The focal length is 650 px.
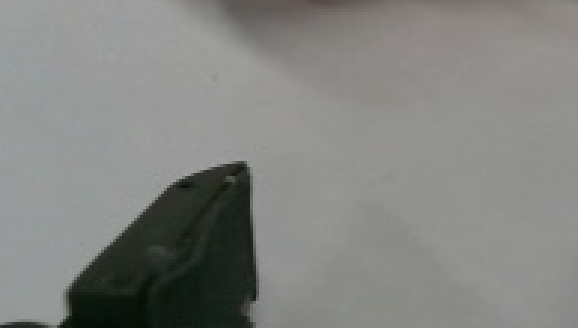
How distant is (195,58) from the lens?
153mm

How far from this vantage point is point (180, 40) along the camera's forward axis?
0.513ft

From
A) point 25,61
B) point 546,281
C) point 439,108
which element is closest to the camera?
point 546,281

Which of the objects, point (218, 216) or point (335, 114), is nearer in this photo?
point (218, 216)

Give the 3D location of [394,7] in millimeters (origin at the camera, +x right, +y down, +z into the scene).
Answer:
(25, -37, 149)

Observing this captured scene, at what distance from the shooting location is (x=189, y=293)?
75mm

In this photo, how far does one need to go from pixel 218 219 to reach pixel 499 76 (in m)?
0.08

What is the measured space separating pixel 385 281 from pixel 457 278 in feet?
0.04

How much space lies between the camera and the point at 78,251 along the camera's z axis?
13.4 cm

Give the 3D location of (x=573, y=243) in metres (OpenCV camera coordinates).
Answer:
(0.053, 0.015, 0.114)

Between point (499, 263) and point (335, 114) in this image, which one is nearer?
point (499, 263)

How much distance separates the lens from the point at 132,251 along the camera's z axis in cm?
7.5

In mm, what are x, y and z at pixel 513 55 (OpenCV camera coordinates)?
(49, -24, 136)

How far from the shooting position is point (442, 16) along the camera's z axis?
14.6 centimetres

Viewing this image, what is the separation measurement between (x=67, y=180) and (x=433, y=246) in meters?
0.08

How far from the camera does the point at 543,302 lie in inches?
4.33

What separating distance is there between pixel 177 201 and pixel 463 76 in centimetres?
7.5

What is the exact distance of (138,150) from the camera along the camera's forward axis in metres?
0.14

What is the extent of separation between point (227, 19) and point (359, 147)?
1.87 inches

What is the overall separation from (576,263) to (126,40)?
0.11 metres

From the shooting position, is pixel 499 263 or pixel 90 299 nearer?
pixel 90 299

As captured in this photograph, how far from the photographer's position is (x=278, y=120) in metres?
0.14

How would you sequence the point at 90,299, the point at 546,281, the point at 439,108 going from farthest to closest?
the point at 439,108 > the point at 546,281 > the point at 90,299
